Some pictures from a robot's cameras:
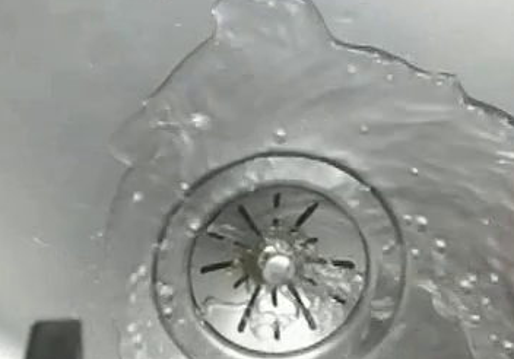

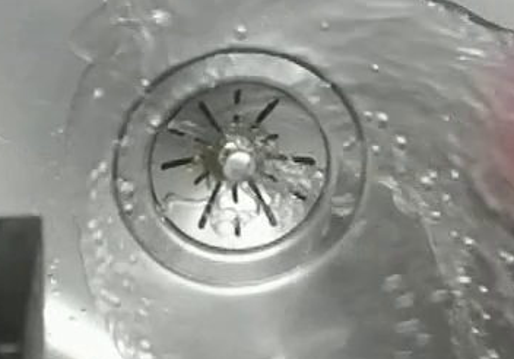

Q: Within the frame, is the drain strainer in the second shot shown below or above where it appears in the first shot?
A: above
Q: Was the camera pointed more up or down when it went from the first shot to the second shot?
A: down
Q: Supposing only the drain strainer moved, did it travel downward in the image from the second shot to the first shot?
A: yes
